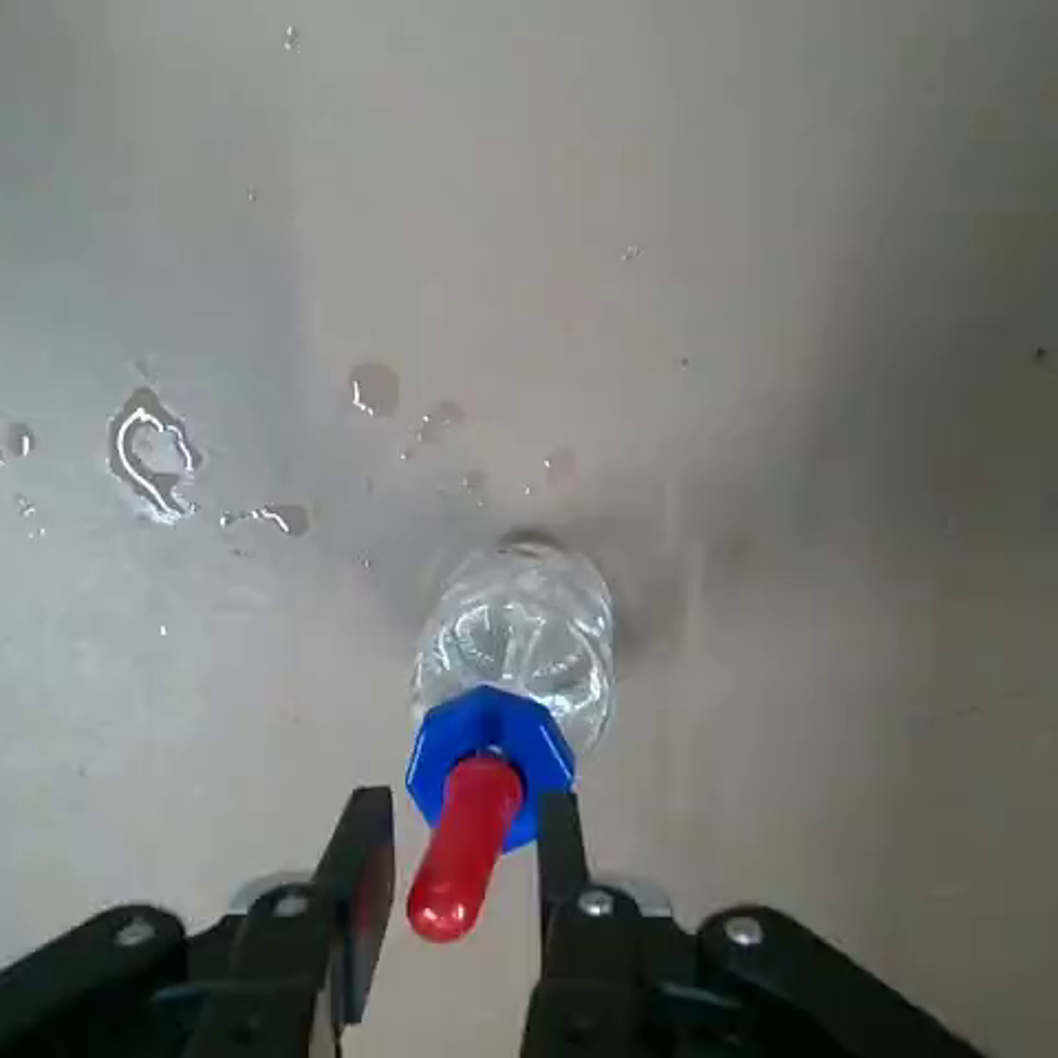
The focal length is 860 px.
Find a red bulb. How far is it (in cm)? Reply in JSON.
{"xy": [479, 792], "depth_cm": 16.6}
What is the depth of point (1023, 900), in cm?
28.6
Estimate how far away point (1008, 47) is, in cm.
23.1
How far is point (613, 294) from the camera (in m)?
0.257
